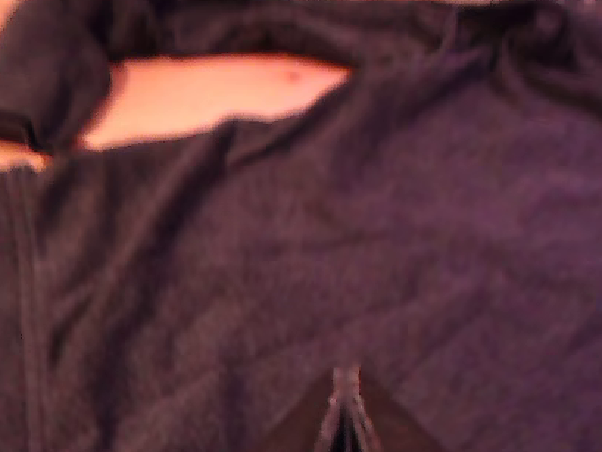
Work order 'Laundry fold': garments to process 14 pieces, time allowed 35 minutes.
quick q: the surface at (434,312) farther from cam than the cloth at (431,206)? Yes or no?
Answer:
no
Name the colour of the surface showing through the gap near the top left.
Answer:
Pinkish orange
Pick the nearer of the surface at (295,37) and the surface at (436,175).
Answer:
the surface at (436,175)
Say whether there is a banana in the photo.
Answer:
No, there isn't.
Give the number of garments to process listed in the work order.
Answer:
14 pieces
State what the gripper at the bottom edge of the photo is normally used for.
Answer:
It is used for grasping and holding objects.
